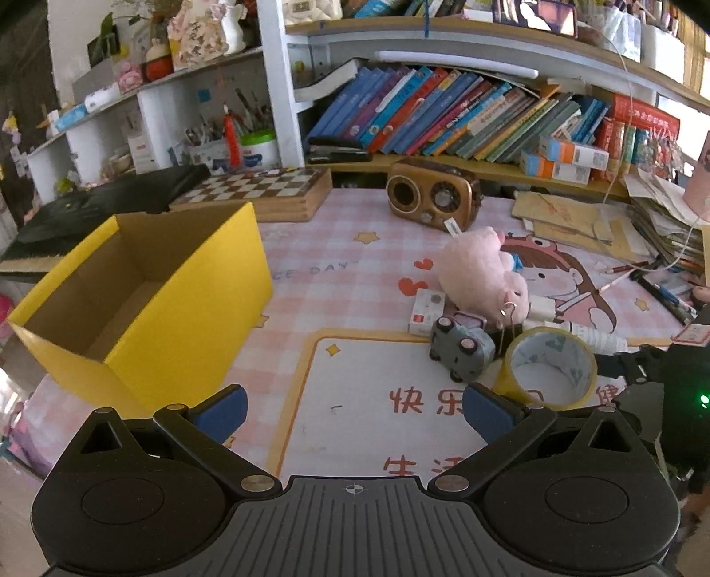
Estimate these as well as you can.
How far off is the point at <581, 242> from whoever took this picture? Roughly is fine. 0.42 metres.
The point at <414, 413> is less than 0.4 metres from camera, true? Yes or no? Yes.
